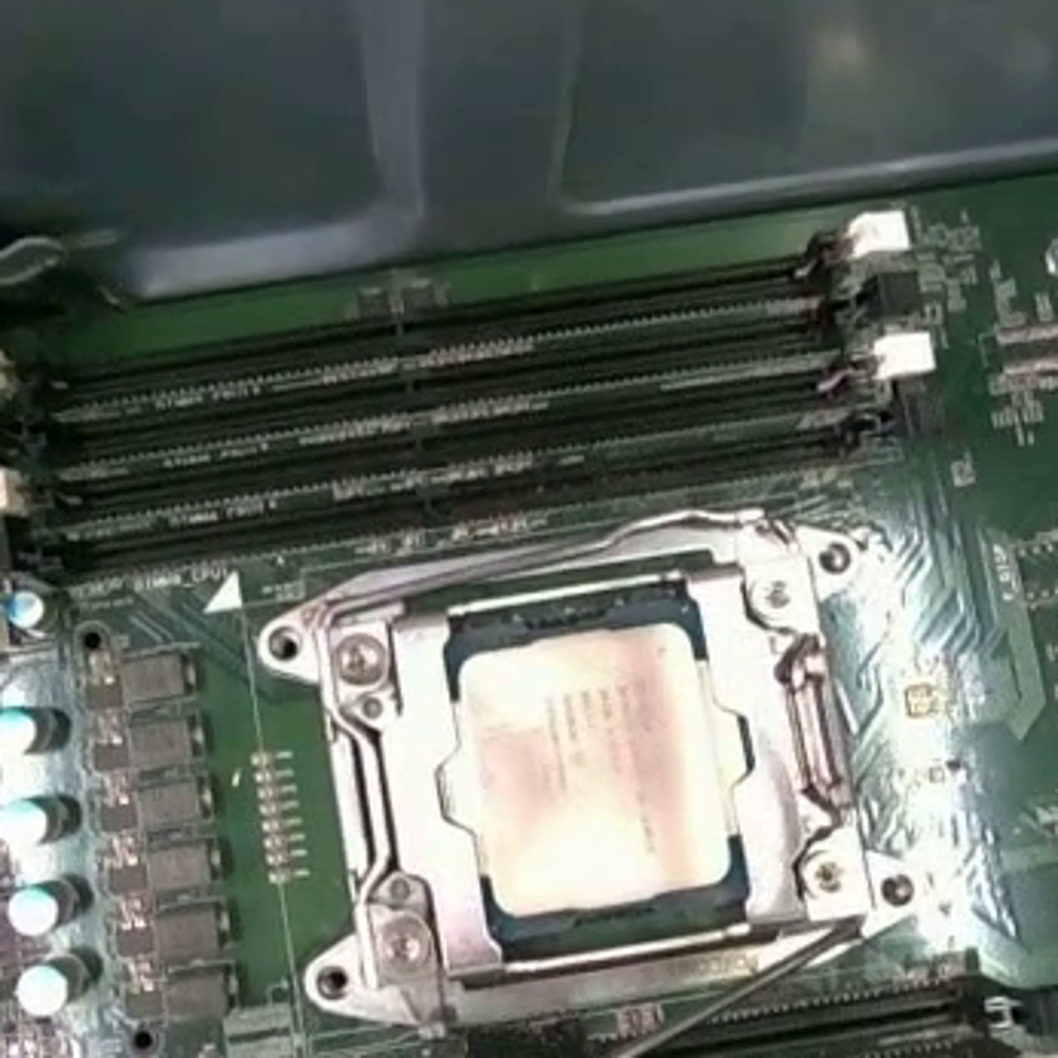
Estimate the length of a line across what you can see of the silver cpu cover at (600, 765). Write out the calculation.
Real span ~ 8.3 cm
Edge pixels: (339, 804), (841, 730)
Span in pixels = sqrt((841 - 339)**2 + (804 - 730)**2) = 507 px
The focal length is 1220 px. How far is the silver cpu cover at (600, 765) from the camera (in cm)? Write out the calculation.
Depth = focal length * real span / span in pixels = 1220 * 8.3 / 507 = 20.0 cm
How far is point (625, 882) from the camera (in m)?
0.193
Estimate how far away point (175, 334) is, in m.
0.210
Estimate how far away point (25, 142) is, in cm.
16.2
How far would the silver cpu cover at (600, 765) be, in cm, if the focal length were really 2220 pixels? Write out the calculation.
Depth = focal length * real span / span in pixels = 2220 * 8.3 / 507 = 36.3 cm
